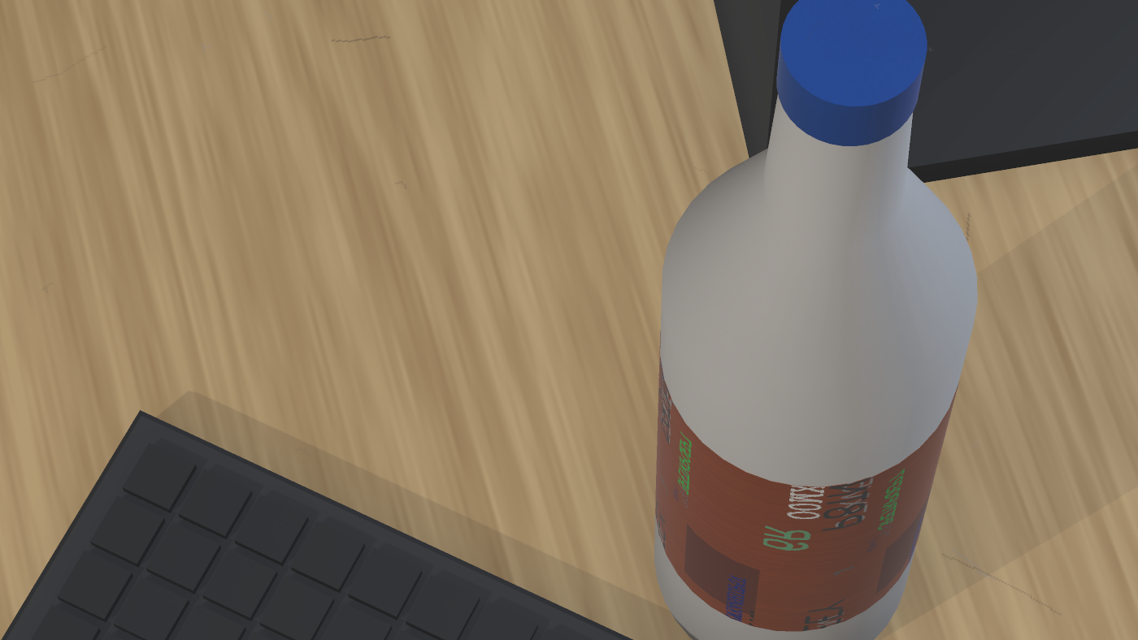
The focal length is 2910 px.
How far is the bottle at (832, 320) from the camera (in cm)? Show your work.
Actual size ≈ 7.4 cm
Edge pixels: (661, 316), (973, 324)
Size in pixels = √((973 - 661)² + (324 - 316)²) = 312 px
Depth = focal length × actual size / size in pixels = 2910 × 7.4 / 312 = 69.0 cm
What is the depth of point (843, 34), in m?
0.598
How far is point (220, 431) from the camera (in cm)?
89.0
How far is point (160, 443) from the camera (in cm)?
87.3
